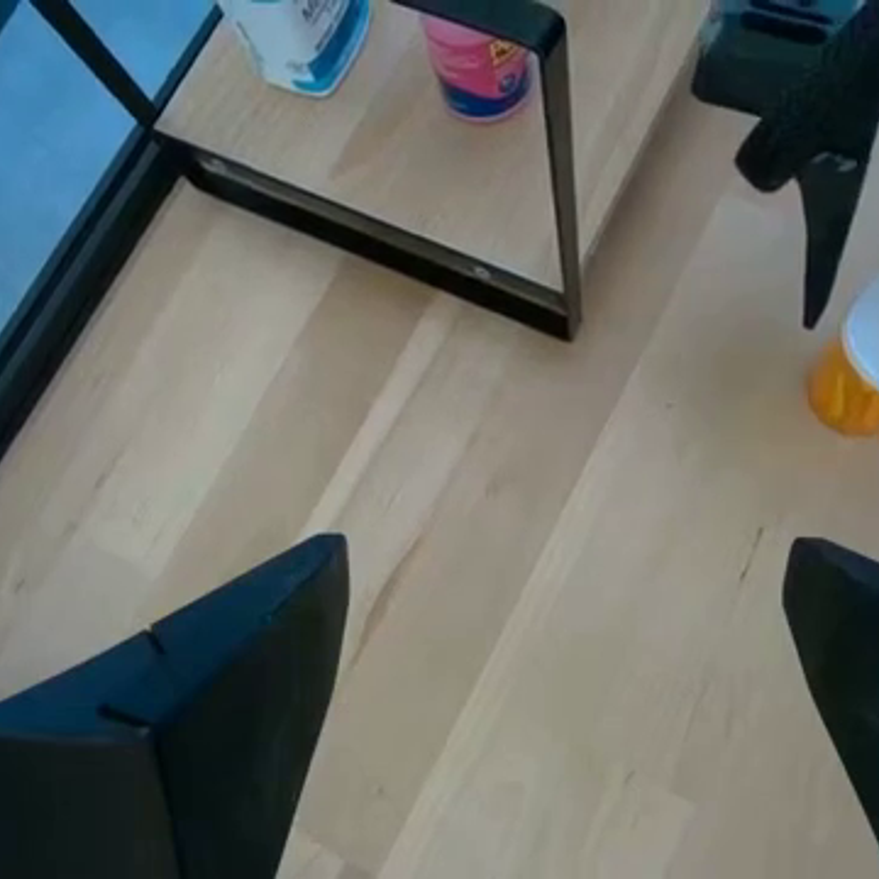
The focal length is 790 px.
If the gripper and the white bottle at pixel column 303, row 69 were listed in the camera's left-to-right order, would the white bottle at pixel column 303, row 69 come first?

Yes

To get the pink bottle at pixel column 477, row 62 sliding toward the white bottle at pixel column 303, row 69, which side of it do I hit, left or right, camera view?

Right

